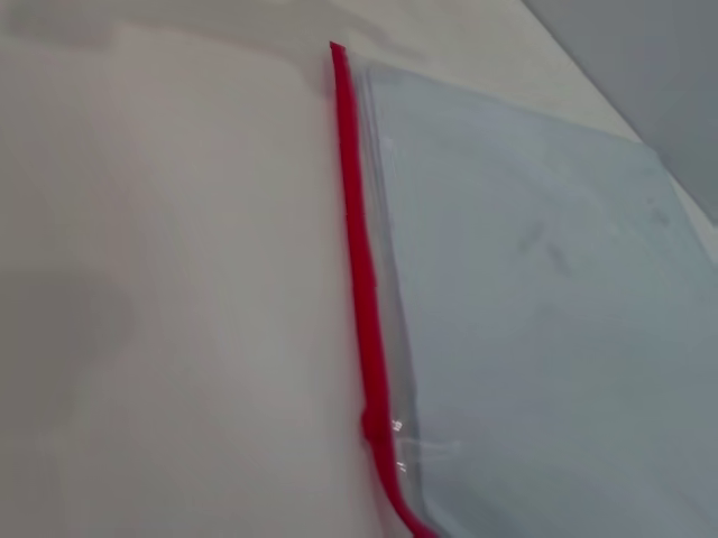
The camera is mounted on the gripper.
range to the slider located at (367, 424) ... 24.8 centimetres
the bag located at (540, 293) z distance from camera ... 33.0 centimetres
the spot at pixel (518, 427) depth estimate ... 28.1 centimetres
